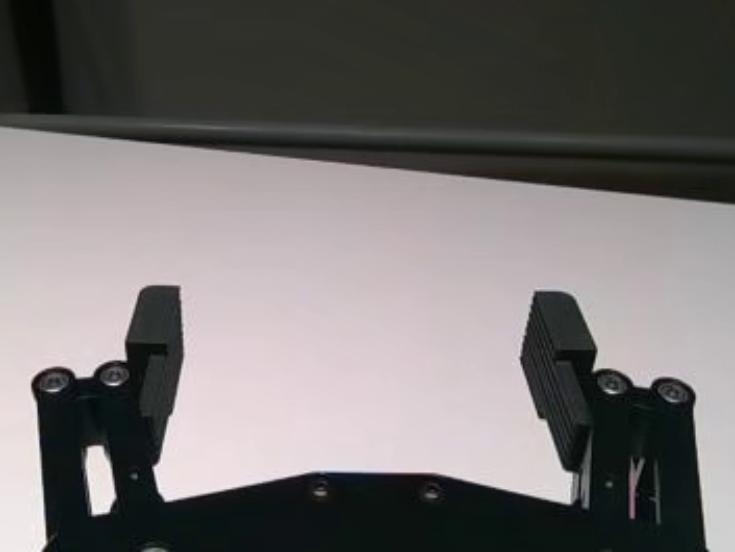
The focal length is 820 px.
- pixel (x=713, y=357) camera range: 0.343 m
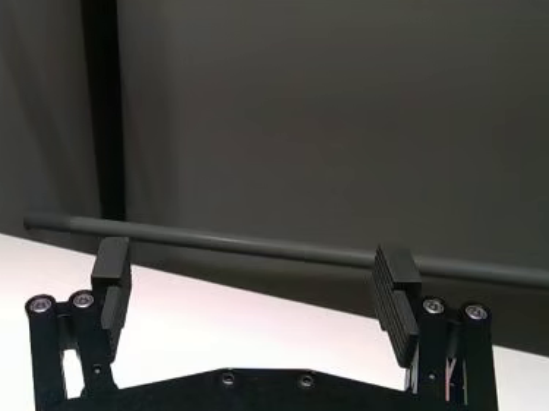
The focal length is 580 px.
- pixel (x=97, y=401) camera range: 0.110 m
